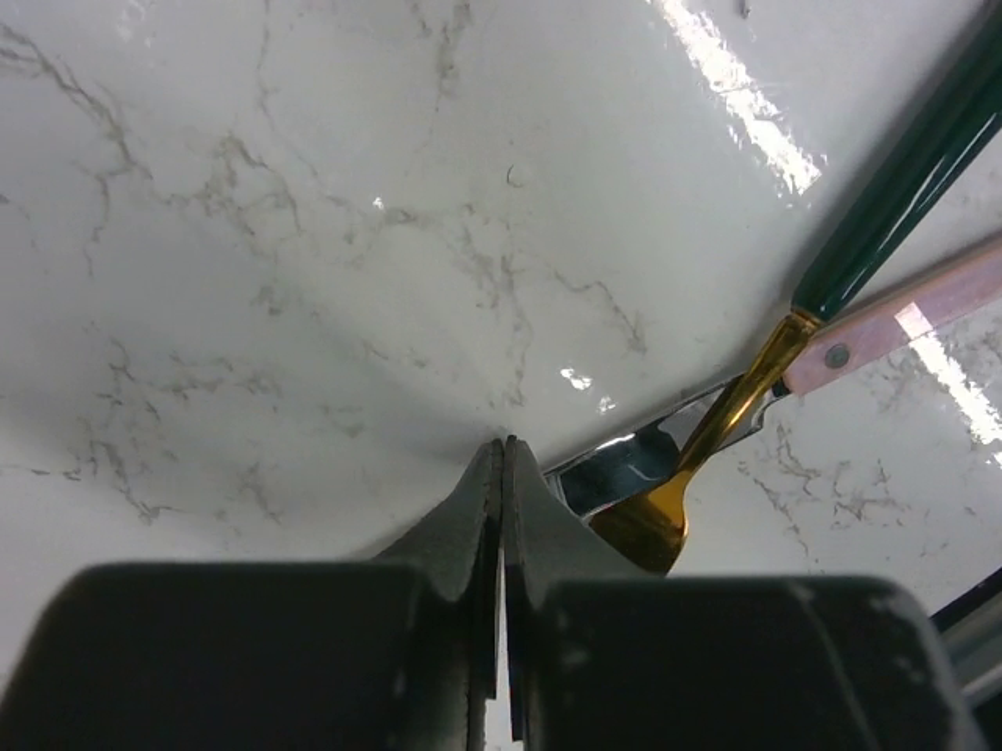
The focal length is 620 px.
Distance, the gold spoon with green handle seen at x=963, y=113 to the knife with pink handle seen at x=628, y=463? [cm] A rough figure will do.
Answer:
10
